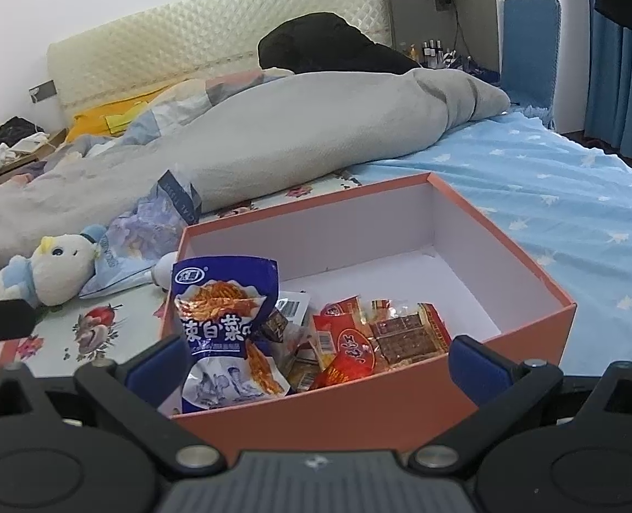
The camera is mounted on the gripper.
Q: What depth would a depth sensor at the camera report for the surface at (379, 438) (inches)?
A: 11.6
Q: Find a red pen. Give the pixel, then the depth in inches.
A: not in view
Q: What's the z-distance of the surface at (349, 214) from the camera (inches)?
A: 21.4
Q: Any blue snack bag in view?
A: yes
